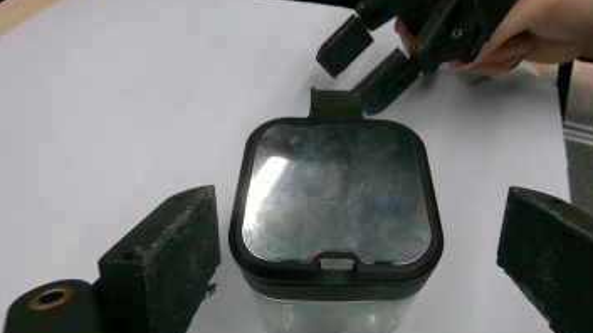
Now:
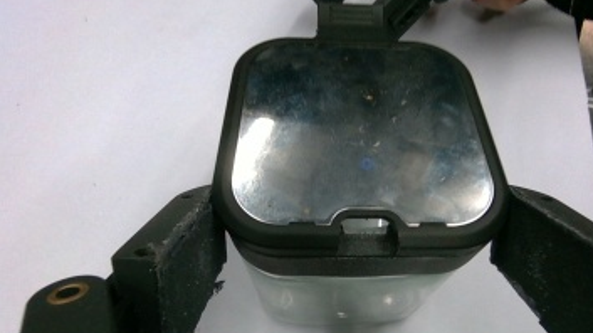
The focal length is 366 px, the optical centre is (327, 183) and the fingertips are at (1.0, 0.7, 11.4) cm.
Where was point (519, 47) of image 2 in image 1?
[505, 109]
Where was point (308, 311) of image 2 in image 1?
[300, 331]
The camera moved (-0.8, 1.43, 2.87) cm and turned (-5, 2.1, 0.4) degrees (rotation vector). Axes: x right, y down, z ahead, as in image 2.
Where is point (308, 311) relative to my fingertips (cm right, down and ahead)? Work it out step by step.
Match in image 1: (300, 331)
Lens distortion: too large to triangulate
Depth ≈ 14.2 cm
Right of the camera = (x - centre x) · depth / focal length = (308 - 327) · 14.2 / 366 = -0.7 cm
Down from the camera = (y - centre y) · depth / focal length = (311 - 183) · 14.2 / 366 = 5.0 cm
Offset = (right, down, depth) - fingertips = (-0.7, 5.0, 14.2) - (1.0, 0.7, 11.4) = (-1.7, 4.3, 2.8) cm
Would closing now pinch that exact spot? no
